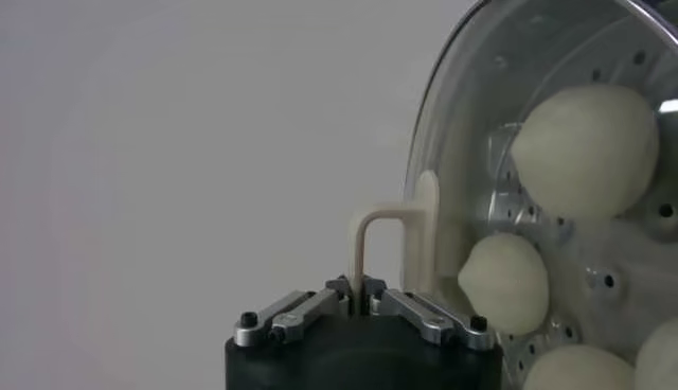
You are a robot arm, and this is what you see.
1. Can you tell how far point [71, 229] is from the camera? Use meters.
That's 0.495 meters.
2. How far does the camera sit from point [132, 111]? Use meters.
About 0.471 meters.
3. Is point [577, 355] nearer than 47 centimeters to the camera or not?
Yes.
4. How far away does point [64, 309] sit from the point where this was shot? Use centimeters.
I'd estimate 51.8 centimeters.
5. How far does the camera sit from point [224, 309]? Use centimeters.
54.0 centimeters.
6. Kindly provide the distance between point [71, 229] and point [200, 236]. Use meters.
Looks like 0.181 meters.
